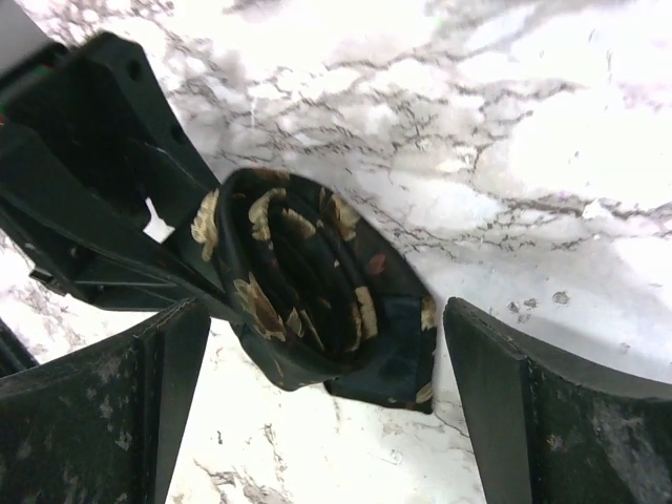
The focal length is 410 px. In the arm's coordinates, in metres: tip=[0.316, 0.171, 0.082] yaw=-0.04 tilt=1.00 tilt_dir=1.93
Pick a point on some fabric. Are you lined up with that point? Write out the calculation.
Fabric: pixel (337, 312)
Spot straight below the gripper: (393, 296)
Offset right in the picture ≈ -0.019 m
Offset up in the picture ≈ -0.006 m
Picture right, in the arm's axes = (cos(yaw), sin(yaw)) = (cos(-0.04), sin(-0.04)) = (0.999, -0.040)
Picture up, in the arm's axes = (-sin(yaw), cos(yaw)) = (0.040, 0.999)
Move = offset right * picture right + offset up * picture up = -0.019 * (0.999, -0.040) + (-0.006) * (0.040, 0.999) = (-0.019, -0.005) m
New position = tip + move = (0.316, 0.171) + (-0.019, -0.005) = (0.297, 0.166) m
Length of the move = sqrt((-0.019)^2 + (-0.005)^2) = 0.01965 m
Lined up (within 0.02 m)? 0.01965 < 0.02, so yes
